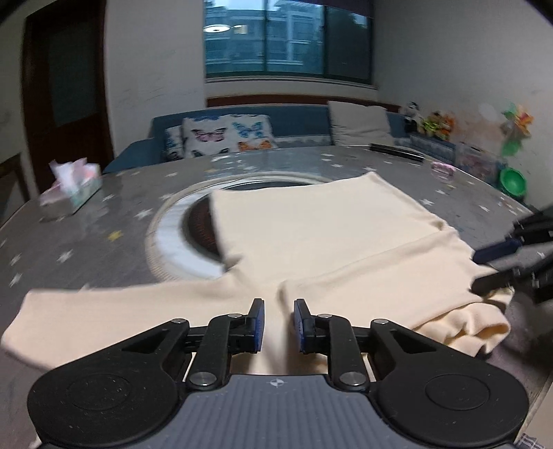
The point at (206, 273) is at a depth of 0.8 feet.
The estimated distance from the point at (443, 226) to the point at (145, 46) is 7.0 feet.
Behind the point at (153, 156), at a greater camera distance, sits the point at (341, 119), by 1.5 feet.
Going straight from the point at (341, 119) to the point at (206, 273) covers 6.5 feet.
